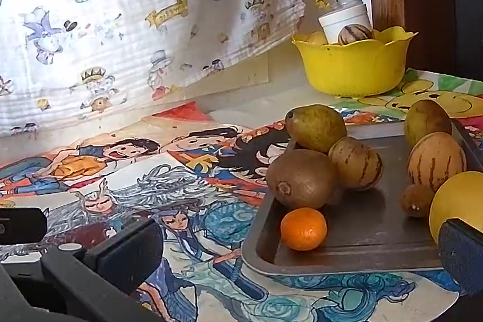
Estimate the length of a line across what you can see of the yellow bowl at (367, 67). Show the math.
True size ≈ 16.5 cm
Edge pixels: (305, 68), (405, 59)
Size in pixels = √((405 − 305)² + (68 − 59)²) = 100 px
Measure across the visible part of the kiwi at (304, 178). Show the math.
True size ≈ 5.8 cm
Edge pixels: (265, 178), (337, 179)
Size in pixels = √((337 − 265)² + (179 − 178)²) = 72 px
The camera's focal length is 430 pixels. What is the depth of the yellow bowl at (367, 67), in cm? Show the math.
Depth = focal length × true size ÷ size in pixels = 430 × 16.5 ÷ 100 = 71.0 cm
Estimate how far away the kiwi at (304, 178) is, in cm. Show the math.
Depth = focal length × true size ÷ size in pixels = 430 × 5.8 ÷ 72 = 34.6 cm
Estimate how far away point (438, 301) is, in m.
0.228
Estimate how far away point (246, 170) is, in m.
0.458
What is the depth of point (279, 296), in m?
0.251
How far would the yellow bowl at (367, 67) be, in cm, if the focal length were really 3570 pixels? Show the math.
Depth = focal length × true size ÷ size in pixels = 3570 × 16.5 ÷ 100 = 589.0 cm
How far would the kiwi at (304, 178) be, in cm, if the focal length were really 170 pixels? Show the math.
Depth = focal length × true size ÷ size in pixels = 170 × 5.8 ÷ 72 = 13.7 cm
